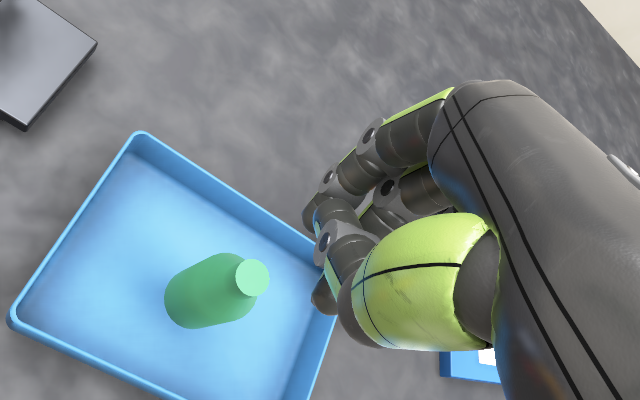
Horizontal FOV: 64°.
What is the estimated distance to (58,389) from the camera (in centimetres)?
35.5

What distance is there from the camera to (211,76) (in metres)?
0.496

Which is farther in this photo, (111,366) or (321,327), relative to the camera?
(321,327)

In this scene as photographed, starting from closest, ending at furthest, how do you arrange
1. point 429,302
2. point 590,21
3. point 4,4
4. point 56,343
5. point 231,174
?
1. point 429,302
2. point 56,343
3. point 4,4
4. point 231,174
5. point 590,21

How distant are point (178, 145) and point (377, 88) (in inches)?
10.68

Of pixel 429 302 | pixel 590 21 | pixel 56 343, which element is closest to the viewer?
pixel 429 302

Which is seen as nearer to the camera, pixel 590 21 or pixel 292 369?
pixel 292 369

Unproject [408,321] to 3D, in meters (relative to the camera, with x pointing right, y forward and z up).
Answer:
(0.019, 0.108, -0.025)

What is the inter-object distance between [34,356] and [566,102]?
0.859m

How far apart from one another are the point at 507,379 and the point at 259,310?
379 mm

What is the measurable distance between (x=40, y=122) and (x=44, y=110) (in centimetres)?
1.4

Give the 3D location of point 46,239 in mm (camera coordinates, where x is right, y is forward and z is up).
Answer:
(-200, 377, -29)

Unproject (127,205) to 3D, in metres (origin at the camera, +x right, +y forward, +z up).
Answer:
(-0.153, 0.410, -0.004)

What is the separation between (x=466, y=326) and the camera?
10.0cm

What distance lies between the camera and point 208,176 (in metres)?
0.412

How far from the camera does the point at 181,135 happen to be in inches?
18.14

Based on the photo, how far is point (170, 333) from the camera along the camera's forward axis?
0.401 m

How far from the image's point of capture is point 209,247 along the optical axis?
43.9 cm

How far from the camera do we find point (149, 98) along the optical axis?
1.488ft

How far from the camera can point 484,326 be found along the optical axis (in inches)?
3.74

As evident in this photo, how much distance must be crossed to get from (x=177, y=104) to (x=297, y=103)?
0.133m

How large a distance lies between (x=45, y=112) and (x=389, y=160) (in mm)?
335

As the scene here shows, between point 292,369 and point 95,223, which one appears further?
point 292,369
